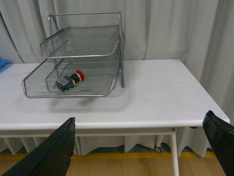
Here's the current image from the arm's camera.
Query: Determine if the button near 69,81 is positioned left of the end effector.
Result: yes
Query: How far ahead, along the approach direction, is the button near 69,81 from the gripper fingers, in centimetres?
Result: 31.1 centimetres
